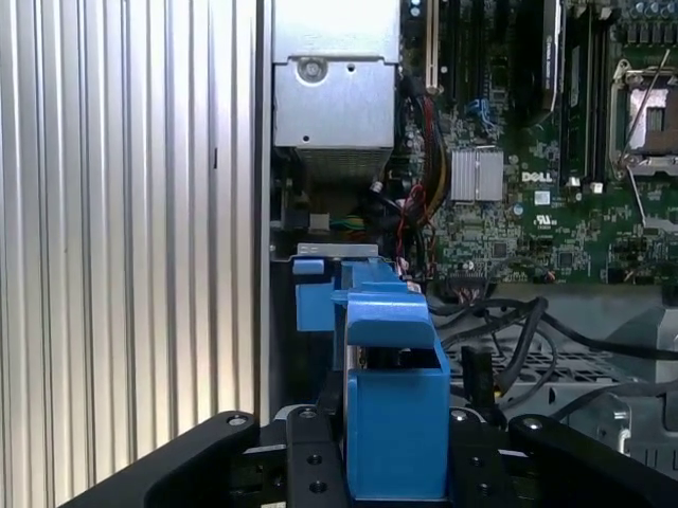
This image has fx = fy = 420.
Prompt: what is distance of the spot at pixel (247, 70) to the camera
Report lengths in m.
Response: 0.38 m

Prompt: At which pixel can you see a blue carrier, and how far away, in m?
Response: (386, 392), 0.10 m

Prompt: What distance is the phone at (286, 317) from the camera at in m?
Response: No phone visible

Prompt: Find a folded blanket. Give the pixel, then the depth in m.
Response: Folded blanket not visible

Prompt: does the spot at pixel (481, 204) sit closer to the lens than the spot at pixel (228, 421) does
Return a boolean.
Response: False

